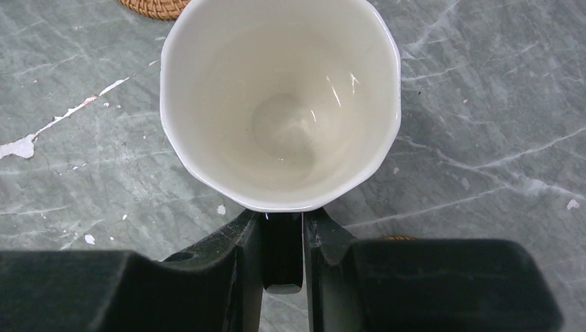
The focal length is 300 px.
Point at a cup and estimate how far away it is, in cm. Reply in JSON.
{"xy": [281, 67], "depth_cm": 14.2}
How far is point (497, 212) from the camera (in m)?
0.225
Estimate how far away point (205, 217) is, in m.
0.215
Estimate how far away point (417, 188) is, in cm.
22.3
